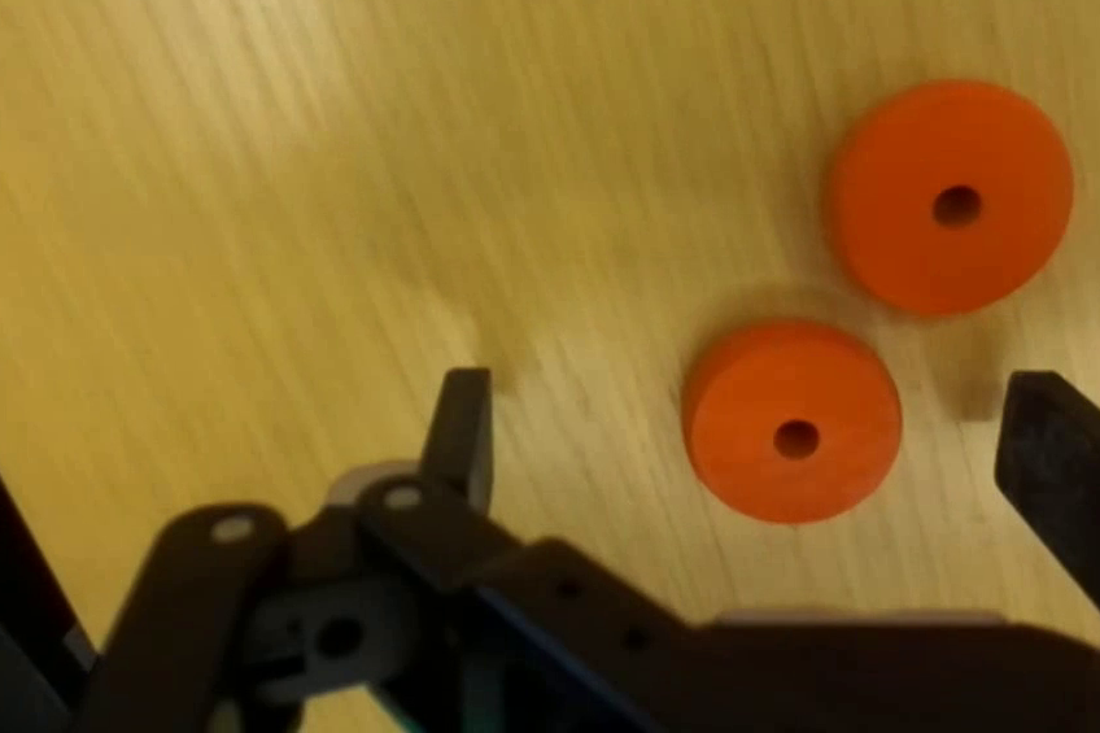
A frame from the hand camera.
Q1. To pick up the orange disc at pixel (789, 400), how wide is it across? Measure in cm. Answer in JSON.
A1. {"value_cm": 3.6}

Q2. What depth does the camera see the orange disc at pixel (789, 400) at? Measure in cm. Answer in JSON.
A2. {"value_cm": 15.9}

